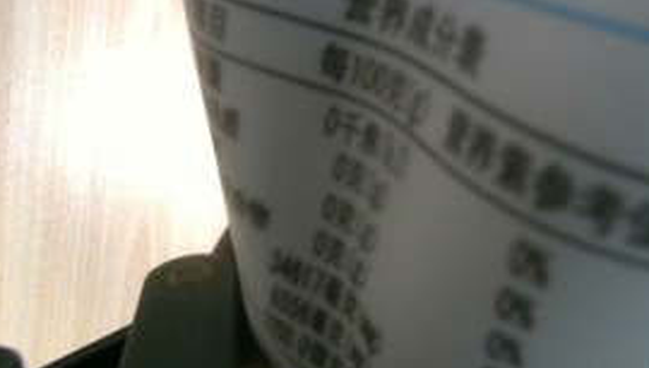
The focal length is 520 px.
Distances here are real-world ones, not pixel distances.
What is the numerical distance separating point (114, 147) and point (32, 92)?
45mm

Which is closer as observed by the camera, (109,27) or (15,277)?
(15,277)

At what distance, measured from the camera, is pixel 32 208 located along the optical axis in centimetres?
17.4

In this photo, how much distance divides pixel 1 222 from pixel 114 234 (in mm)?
55

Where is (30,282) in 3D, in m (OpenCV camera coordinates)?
(-0.092, 0.031, 0.177)

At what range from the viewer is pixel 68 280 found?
0.194 m

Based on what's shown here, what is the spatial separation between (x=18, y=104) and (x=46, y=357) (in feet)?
0.276

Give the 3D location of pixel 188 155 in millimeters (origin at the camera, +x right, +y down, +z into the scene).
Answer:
(-66, -15, 267)

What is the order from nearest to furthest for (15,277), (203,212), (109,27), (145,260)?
(15,277) < (109,27) < (145,260) < (203,212)

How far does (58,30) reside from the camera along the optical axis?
0.176 m

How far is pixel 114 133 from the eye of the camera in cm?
21.0

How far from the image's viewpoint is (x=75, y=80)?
7.32 inches

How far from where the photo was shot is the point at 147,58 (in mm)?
225

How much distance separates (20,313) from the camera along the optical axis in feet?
0.573

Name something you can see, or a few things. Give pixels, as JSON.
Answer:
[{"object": "carton", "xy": [549, 157]}]

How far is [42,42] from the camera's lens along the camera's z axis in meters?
0.170

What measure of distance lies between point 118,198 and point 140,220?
0.062ft

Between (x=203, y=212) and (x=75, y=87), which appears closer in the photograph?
(x=75, y=87)
